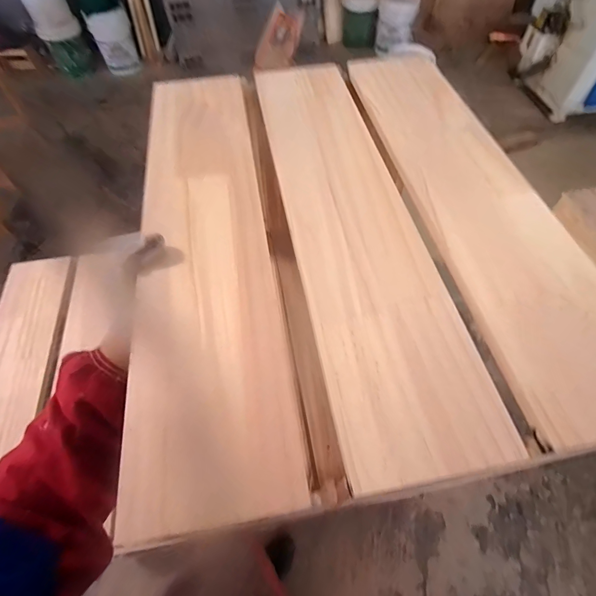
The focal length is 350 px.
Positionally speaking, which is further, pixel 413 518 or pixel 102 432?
pixel 413 518

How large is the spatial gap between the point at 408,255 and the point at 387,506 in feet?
3.892

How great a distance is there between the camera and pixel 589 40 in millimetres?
2013

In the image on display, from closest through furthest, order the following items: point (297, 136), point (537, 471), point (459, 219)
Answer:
point (459, 219)
point (297, 136)
point (537, 471)

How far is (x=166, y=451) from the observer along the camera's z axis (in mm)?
262

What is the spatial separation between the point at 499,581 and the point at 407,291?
1.287 m

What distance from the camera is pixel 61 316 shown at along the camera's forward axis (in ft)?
2.359

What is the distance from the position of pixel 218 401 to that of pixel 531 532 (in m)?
1.413

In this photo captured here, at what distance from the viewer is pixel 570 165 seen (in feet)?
7.122

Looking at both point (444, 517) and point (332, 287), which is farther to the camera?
point (444, 517)

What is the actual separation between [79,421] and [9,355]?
0.509 m

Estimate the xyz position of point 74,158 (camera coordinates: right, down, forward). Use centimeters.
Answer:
(-107.2, -67.2, 169.9)

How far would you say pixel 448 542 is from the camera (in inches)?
45.93

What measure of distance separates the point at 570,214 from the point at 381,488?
1.952m

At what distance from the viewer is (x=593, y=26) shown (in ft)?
6.443

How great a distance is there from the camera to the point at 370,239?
37.3 centimetres

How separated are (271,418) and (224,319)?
0.099m

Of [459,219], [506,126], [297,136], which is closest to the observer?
[459,219]

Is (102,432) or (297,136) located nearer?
(102,432)

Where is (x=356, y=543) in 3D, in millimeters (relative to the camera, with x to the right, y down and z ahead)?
(194, 813, 1173)

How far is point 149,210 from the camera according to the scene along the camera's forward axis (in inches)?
15.41

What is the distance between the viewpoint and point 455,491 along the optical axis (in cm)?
124.0

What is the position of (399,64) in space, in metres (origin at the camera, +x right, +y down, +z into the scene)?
(0.158, -0.365, 0.553)
